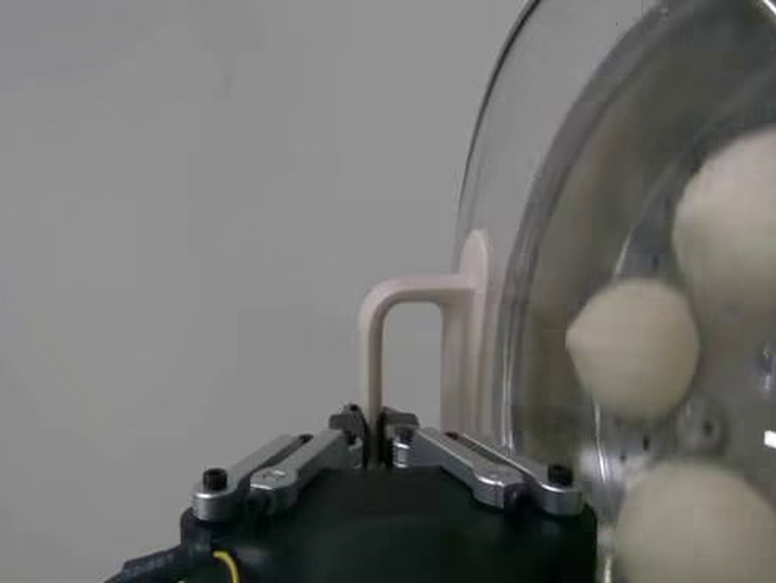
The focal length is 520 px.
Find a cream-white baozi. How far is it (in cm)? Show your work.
Location: (632, 333)
Edge pixels: (612, 285), (661, 415)
Apparent span = sqrt((661 - 612)^2 + (415 - 285)^2) = 139 px
True span: about 7.4 cm
Distance from the camera = focal length * true span / apparent span = 520 * 7.4 / 139 = 27.7 cm
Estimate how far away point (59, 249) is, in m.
0.50
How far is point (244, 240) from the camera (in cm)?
51.3
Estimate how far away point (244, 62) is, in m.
0.49
